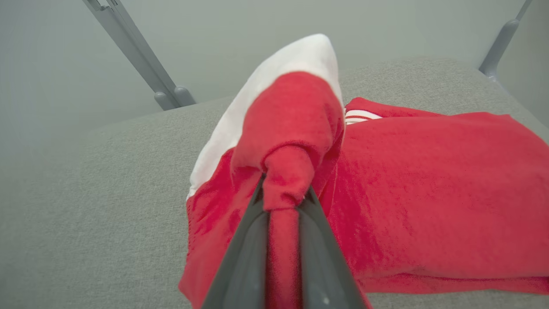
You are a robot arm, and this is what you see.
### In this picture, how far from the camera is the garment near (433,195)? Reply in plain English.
In this image, the depth of the garment near (433,195) is roughly 165 mm.

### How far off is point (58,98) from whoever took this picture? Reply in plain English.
As far as I can tell, point (58,98) is 628 mm from the camera.

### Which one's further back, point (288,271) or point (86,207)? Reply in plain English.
Between point (86,207) and point (288,271), the one that lies farther from the camera is point (86,207).

